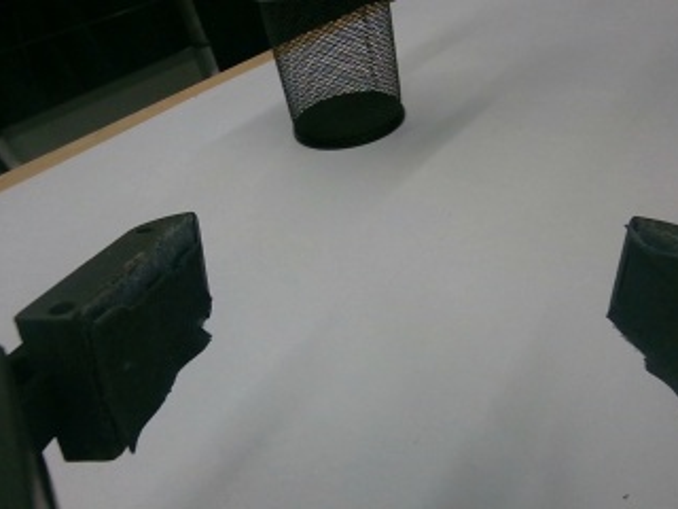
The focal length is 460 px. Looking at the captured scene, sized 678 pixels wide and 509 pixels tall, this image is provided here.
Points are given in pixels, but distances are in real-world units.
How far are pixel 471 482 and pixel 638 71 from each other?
0.340 metres

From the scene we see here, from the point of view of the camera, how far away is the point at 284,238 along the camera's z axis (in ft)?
0.822

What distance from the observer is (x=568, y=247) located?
0.654 ft

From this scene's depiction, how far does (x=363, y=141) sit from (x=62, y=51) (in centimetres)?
160.9

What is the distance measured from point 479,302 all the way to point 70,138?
1.743 m

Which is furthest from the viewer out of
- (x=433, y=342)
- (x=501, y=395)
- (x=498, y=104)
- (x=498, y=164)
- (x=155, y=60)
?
(x=155, y=60)

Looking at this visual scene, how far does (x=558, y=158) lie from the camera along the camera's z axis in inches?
10.15

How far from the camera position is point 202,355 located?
0.645ft

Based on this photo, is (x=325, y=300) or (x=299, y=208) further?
(x=299, y=208)

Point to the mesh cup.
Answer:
(340, 68)

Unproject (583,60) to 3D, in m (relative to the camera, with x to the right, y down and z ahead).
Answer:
(0.203, -0.161, 0.363)

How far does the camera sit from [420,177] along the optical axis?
271mm

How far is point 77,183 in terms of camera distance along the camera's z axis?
1.183 feet

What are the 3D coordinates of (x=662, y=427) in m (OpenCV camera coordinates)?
(0.099, 0.053, 0.131)

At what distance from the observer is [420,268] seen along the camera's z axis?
21.0 cm

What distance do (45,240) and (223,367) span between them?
183 millimetres

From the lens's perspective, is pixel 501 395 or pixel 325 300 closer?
pixel 501 395

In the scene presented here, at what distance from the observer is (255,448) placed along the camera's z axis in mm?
158
